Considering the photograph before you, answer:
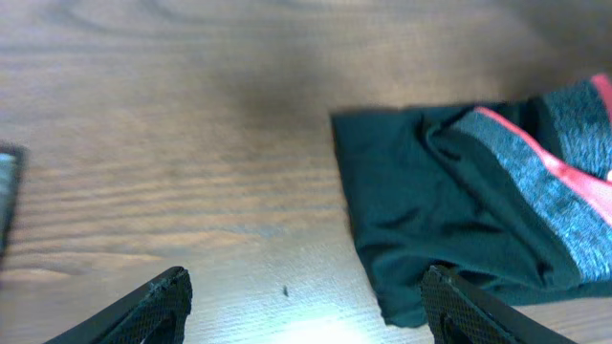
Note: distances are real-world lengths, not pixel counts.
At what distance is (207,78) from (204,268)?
0.177 metres

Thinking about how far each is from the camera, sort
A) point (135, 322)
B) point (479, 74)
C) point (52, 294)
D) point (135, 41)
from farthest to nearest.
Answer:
1. point (479, 74)
2. point (135, 41)
3. point (52, 294)
4. point (135, 322)

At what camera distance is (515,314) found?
6.3 centimetres

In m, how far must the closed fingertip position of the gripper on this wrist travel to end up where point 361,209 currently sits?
0.187

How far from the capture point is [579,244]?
9.11 inches

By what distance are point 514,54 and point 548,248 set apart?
0.207m

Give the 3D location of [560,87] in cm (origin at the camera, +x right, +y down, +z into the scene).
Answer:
(26.9, -9.1, 32.8)

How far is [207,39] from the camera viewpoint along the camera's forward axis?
0.307 metres

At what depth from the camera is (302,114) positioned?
300mm

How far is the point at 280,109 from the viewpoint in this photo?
30.0 centimetres

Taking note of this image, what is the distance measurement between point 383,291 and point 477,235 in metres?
0.099

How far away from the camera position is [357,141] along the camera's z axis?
0.288m

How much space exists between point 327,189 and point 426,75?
15.9 cm

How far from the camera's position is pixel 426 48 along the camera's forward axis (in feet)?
1.063

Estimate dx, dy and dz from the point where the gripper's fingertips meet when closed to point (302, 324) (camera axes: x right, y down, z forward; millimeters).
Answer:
(-4, 97, 171)

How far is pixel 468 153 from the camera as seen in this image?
277 millimetres

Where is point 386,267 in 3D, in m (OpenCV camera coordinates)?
(0.066, 0.080, 0.263)

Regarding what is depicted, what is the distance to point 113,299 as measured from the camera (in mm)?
258

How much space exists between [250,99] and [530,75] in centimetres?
29.6

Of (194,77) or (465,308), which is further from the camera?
(194,77)

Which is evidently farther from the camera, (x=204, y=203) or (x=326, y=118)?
(x=326, y=118)

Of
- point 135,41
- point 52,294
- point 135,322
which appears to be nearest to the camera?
point 135,322

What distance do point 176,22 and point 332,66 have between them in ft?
0.531

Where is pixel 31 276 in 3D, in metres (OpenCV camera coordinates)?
(-0.232, 0.087, 0.257)

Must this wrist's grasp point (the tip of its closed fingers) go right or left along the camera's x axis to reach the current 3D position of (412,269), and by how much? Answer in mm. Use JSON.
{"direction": "right", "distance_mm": 90}

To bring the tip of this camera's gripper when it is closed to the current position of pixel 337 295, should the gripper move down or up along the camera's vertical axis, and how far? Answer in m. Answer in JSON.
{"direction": "down", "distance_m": 0.075}

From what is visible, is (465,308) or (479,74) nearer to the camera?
(465,308)
